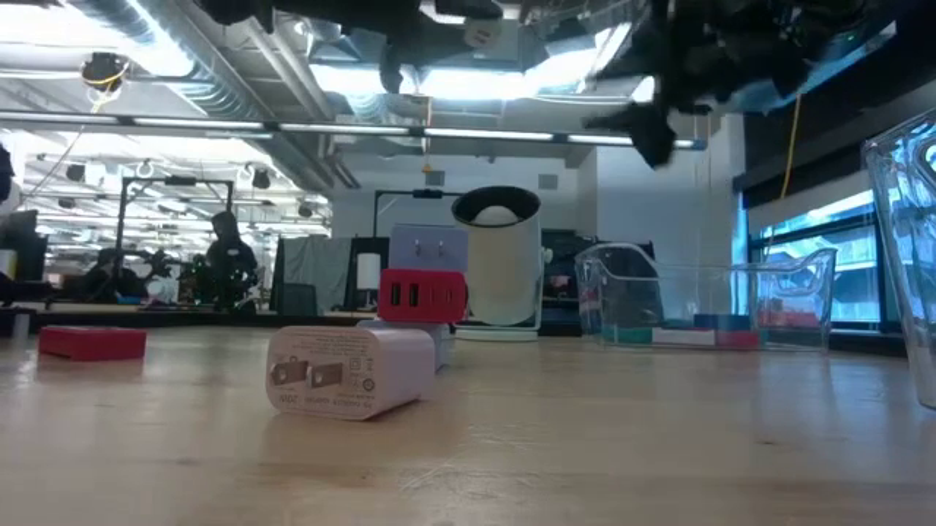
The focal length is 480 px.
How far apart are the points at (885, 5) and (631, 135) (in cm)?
22.9
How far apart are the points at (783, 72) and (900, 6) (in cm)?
9.7
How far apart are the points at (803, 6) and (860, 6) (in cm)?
4.3
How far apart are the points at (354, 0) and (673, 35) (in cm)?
28.0
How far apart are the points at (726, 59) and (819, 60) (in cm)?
10.9
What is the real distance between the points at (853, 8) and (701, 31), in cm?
14.1
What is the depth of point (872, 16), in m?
0.42
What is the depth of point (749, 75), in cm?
46.4
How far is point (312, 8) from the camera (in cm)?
41.0
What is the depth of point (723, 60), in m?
0.45
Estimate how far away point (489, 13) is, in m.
0.45
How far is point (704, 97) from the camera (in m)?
0.47
